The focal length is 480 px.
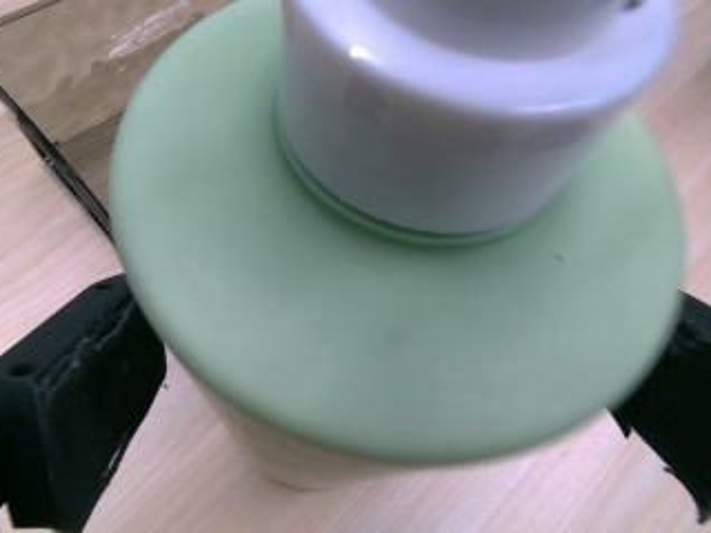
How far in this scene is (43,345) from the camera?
0.205 feet

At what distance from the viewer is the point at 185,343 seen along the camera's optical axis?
0.165ft

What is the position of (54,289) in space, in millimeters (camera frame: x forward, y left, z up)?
(231, 150, -12)

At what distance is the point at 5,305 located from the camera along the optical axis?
22.4cm

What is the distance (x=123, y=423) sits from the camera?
73 millimetres

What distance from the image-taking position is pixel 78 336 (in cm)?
6.5

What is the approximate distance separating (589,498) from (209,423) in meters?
0.176

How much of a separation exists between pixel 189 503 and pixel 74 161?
19.5cm

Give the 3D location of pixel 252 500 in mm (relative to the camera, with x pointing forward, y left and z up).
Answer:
(203, 44, -100)

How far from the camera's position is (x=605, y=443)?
0.237m

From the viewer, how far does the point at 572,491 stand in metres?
0.224

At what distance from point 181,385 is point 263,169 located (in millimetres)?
183

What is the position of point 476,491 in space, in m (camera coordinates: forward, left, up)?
(0.218, -0.054, -0.101)

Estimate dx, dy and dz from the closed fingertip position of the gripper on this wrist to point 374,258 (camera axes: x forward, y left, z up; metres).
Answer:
(-0.050, 0.002, 0.007)

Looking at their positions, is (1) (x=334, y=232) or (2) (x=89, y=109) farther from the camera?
(2) (x=89, y=109)

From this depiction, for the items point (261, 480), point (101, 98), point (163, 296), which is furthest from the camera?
point (101, 98)

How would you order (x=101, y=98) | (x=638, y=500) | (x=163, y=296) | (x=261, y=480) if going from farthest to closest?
1. (x=101, y=98)
2. (x=638, y=500)
3. (x=261, y=480)
4. (x=163, y=296)

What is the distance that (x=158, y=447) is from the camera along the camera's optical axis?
207mm

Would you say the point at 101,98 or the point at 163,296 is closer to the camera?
the point at 163,296

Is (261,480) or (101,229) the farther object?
(101,229)

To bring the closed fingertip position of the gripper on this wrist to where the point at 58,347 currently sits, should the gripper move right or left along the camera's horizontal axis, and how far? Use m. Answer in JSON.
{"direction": "left", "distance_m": 0.044}

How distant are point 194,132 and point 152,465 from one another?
0.616 ft

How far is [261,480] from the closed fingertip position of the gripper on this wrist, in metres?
0.136

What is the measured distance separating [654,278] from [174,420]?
20.2cm

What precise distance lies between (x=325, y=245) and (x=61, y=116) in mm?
264

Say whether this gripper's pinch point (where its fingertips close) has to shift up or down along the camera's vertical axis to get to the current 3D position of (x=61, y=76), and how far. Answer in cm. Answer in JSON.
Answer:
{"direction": "up", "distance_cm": 10.6}

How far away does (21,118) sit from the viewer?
0.617ft
